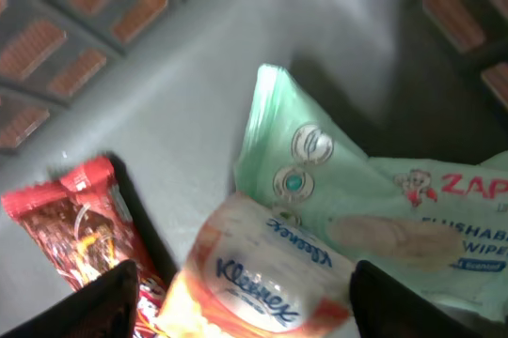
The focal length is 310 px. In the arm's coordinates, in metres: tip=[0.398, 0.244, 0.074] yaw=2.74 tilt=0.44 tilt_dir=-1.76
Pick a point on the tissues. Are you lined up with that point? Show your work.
Tissues: pixel (256, 272)
Where the gripper would land: (240, 277)
Gap right in the picture: about 0.006 m
Gap up in the picture: about 0.002 m
Picture right, in the arm's axes = (cos(yaw), sin(yaw)) = (cos(2.74), sin(2.74)) = (-0.920, 0.391)
Picture up, in the arm's axes = (-sin(yaw), cos(yaw)) = (-0.391, -0.920)
Move = gap right * picture right + gap up * picture up = 0.006 * (-0.920, 0.391) + 0.002 * (-0.391, -0.920) = (-0.006, 0.001) m
New position = tip + move = (0.398, 0.244) + (-0.006, 0.001) = (0.392, 0.245) m
Distance to move = sqrt((-0.006)^2 + 0.001^2) = 0.006 m
Lined up (within 0.02 m)? 0.006 < 0.02, so yes
